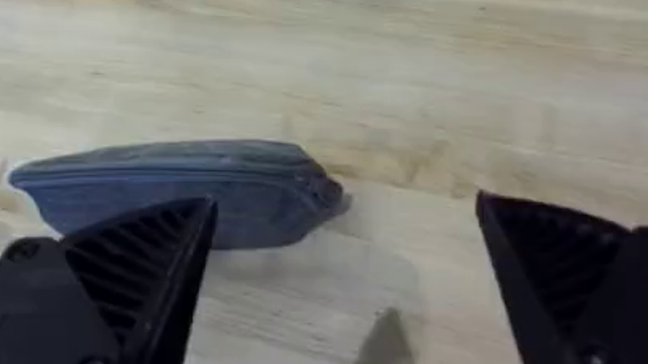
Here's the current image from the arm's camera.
the spot at <480, 298> distance from lens = 40.2 cm.
the spot at <145, 35> distance from lens = 56.4 cm.
the spot at <425, 124> distance from lens = 46.2 cm.
the spot at <258, 269> distance from lens = 44.6 cm.
the spot at <306, 269> distance from lens = 43.8 cm.
the spot at <244, 229> distance from lens = 42.8 cm.
distance from camera to the spot at <631, 218> = 40.0 cm.
